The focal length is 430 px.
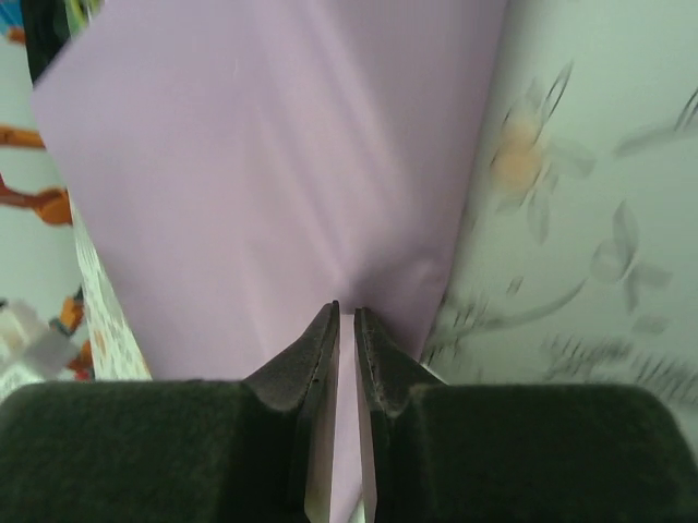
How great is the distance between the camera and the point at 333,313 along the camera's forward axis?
132 mm

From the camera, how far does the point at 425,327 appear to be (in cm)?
13.2

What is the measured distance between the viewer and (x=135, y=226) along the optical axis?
25.9 centimetres

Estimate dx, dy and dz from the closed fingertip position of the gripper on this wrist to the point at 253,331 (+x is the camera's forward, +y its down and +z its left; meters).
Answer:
(0.061, 0.016, 0.046)

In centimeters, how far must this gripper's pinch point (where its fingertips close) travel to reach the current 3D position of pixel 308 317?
2.7

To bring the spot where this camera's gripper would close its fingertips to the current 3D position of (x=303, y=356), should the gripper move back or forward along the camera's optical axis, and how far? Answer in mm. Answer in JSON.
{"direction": "back", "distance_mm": 53}

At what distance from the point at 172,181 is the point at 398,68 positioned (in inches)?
5.98

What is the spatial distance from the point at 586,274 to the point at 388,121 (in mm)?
63

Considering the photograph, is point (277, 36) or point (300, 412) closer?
point (300, 412)

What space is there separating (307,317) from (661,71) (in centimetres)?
13.3

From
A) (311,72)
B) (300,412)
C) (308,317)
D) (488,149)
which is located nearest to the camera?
(300,412)

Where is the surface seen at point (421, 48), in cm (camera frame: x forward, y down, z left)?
(10.7, -5.3, -1.8)

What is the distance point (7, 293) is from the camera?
0.660 meters

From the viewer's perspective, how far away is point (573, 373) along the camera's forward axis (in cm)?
10.0

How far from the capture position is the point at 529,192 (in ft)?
0.329

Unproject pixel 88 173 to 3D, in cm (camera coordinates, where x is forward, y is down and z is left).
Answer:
(25.8, -5.2, 15.9)

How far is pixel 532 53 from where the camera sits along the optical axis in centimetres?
9.5

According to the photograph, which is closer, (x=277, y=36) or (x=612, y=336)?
(x=612, y=336)

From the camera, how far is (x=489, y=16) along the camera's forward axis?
0.098 metres

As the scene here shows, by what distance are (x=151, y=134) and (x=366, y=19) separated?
14.9cm

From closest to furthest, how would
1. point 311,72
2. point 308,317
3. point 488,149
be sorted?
1. point 488,149
2. point 311,72
3. point 308,317

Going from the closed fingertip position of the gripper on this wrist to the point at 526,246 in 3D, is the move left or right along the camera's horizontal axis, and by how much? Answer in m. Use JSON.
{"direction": "right", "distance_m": 0.044}

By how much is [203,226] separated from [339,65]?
0.402 feet

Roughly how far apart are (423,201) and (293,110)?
59 millimetres

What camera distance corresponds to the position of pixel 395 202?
0.125 meters

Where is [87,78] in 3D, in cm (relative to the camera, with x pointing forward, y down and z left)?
(22.3, -9.5, 13.9)

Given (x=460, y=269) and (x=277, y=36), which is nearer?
(x=460, y=269)
